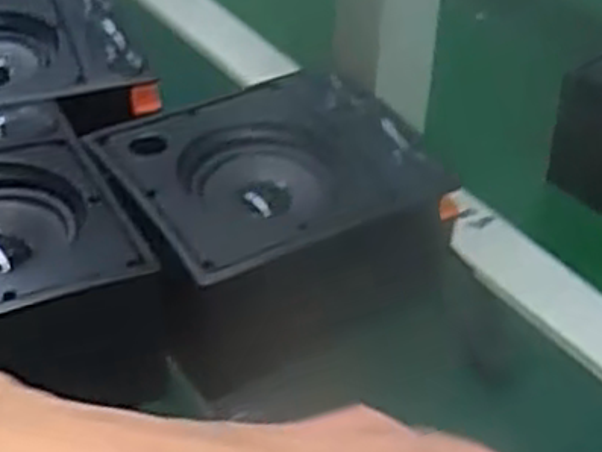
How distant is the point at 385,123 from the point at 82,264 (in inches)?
6.53

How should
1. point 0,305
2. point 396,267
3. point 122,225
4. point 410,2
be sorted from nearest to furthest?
point 0,305
point 122,225
point 396,267
point 410,2

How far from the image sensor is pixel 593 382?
484 mm

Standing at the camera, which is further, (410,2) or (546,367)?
(410,2)

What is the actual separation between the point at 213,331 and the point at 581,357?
0.178 meters

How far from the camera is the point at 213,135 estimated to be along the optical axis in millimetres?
506

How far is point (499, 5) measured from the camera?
76.7 centimetres

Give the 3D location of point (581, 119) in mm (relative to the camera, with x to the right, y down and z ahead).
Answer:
(160, -61, 587)

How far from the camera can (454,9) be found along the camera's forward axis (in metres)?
0.741

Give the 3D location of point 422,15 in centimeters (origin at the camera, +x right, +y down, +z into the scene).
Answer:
(6.6, -11.4, 56.1)

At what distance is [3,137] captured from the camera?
19.47 inches

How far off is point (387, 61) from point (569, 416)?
207mm

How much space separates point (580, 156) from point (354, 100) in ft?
0.521

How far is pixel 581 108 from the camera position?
58.3cm

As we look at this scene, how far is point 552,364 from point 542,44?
345 mm

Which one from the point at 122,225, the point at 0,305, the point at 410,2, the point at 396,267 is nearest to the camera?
the point at 0,305

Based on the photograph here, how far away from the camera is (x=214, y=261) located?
43.9cm

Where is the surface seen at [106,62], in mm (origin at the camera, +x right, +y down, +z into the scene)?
(-100, -84, 549)

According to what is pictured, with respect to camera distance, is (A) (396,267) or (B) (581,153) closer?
(A) (396,267)

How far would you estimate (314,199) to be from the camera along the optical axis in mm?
483

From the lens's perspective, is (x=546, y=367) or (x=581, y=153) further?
(x=581, y=153)

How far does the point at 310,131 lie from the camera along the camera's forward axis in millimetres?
516

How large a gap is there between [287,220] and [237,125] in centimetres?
7.0
